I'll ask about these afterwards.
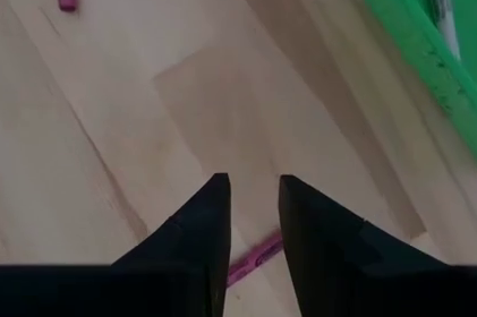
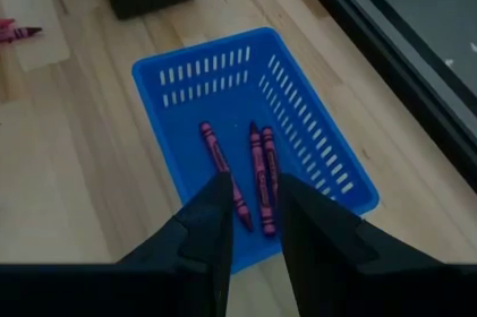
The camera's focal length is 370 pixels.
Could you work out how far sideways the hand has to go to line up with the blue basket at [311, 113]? 2.0 in to the right
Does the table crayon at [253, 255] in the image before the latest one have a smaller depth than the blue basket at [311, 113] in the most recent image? Yep
